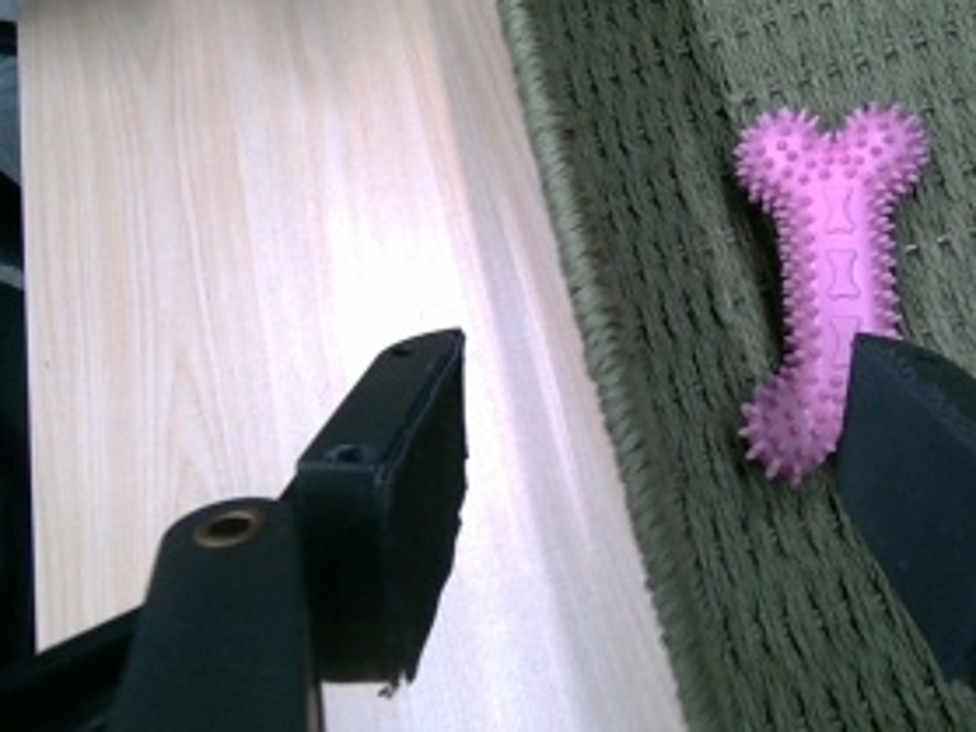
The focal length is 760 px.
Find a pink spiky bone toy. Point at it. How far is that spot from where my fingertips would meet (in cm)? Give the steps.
Where the fingertips would meet: pixel (639, 373), depth ≈ 11.2 cm
Pink spiky bone toy: pixel (830, 285), depth ≈ 22.2 cm
Ahead = object depth − fingertip depth = 22.2 − 11.2 = 11.0 cm
Right of the fingertips ≈ 6.5 cm
Down from the fingertips ≈ -1.9 cm
Distance = √(ahead² + right² + down²) = √(11.0² + 6.5² + (-1.9)²) = 12.9 cm
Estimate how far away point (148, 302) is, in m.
0.31
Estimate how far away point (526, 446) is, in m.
0.26
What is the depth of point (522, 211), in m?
0.29
